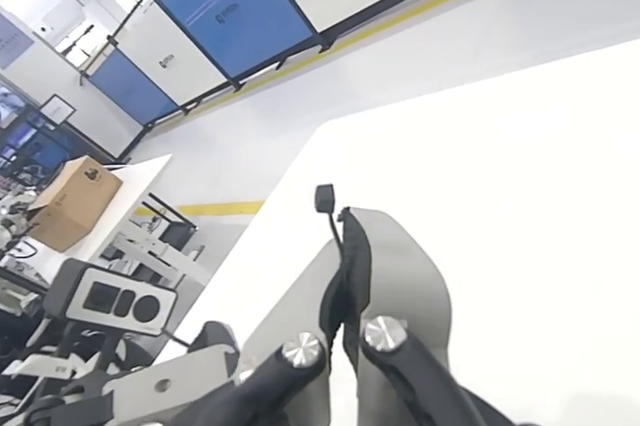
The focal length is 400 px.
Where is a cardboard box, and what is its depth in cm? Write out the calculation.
Pixel: (83, 187)
Endpoints: (40, 242), (103, 167)
Size in pixels = √((103 - 40)² + (242 - 167)²) = 98 px
Real size ≈ 37.1 cm
Distance from the camera = focal length · real size / size in pixels = 400 · 37.1 / 98 = 151.4 cm
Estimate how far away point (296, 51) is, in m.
3.238
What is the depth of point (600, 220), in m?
0.297
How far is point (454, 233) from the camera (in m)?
0.376
